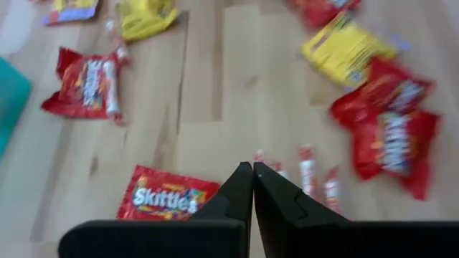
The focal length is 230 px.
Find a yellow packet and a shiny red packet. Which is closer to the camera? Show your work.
Yellow packet: at (148, 15), depth ≈ 27.4 cm
Shiny red packet: at (394, 92), depth ≈ 20.1 cm
Depths: 20.1 < 27.4
Closer: shiny red packet
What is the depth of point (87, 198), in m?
0.217
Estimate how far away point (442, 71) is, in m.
0.226
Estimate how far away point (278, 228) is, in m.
0.067
